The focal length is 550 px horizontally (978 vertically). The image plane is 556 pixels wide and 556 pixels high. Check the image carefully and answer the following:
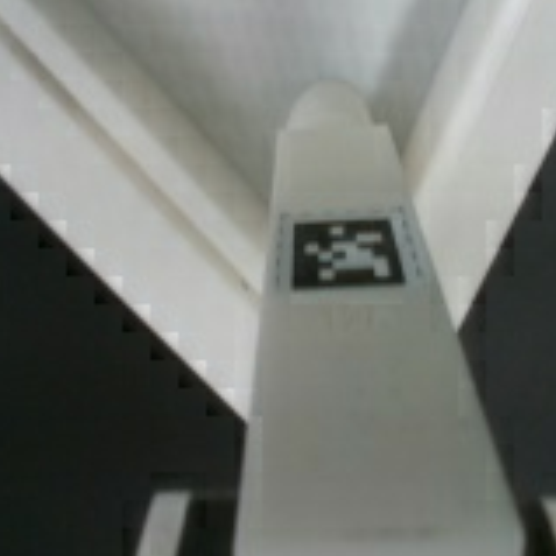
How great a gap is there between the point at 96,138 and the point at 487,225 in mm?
116

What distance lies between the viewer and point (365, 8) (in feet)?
0.576

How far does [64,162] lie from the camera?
0.165 m

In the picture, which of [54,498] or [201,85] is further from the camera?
[54,498]

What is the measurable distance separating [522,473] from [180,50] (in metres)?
0.158

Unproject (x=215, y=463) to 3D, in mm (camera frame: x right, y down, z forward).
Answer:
(-24, 41, 221)

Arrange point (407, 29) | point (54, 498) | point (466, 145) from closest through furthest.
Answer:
point (466, 145), point (407, 29), point (54, 498)

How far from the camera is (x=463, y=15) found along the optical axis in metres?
0.173

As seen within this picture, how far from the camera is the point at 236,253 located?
17.1 cm

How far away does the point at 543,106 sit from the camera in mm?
152

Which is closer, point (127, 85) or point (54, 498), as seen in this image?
point (127, 85)

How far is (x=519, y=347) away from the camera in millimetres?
202

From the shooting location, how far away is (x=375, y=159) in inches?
4.85

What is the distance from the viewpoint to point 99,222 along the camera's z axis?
169 millimetres

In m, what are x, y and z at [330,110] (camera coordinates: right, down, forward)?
(0.016, -0.030, 0.172)

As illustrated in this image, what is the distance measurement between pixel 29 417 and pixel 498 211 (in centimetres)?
17.5

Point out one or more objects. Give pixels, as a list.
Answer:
- leg (365, 347)

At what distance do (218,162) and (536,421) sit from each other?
13.3 cm
